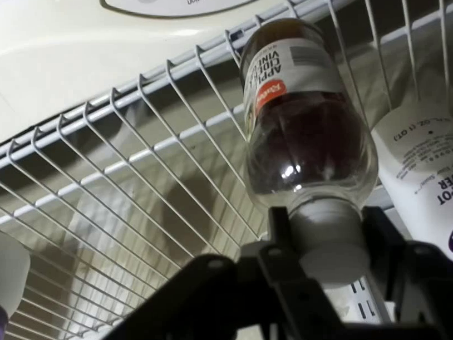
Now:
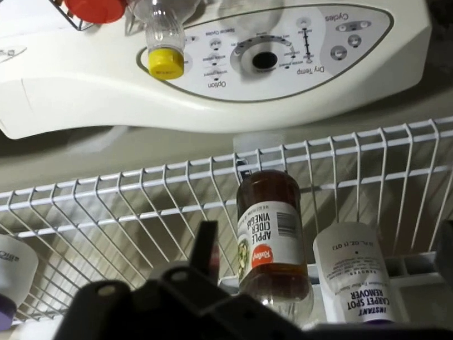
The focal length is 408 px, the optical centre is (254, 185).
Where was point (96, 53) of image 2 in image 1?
[55, 9]
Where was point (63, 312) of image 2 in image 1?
[95, 328]
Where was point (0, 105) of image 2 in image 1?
out of view
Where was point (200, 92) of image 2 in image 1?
[181, 12]
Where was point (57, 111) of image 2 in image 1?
[33, 94]
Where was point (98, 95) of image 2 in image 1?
[69, 58]
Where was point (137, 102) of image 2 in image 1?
[113, 51]
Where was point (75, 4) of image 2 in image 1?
out of view
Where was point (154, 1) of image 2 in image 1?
out of view
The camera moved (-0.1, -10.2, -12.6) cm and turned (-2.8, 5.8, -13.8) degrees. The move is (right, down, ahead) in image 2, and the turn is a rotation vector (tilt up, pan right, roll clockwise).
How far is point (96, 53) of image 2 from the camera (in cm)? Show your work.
Match in image 1: (55, 9)
Lens distortion: small
Corrected for the turn = (55, 9) rotated by (2.8, -5.8, 13.8) degrees = (51, -76)
Parallax in y = -76 - 53 = -129 px
Pixels from centre = -76 - 185 = -261 px
Depth = (focal length * move down - pixels from centre * move ahead) / parallax = (408 * (-10.2) - (-261) * (-12.6)) / (-129) = (-4161.6 - 3288.6) / (-129) = -7450.2 / (-129) = 57.8 cm
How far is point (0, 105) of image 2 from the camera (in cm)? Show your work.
Match in image 1: out of view, so can't triangulate
Depth: about 61.1 cm
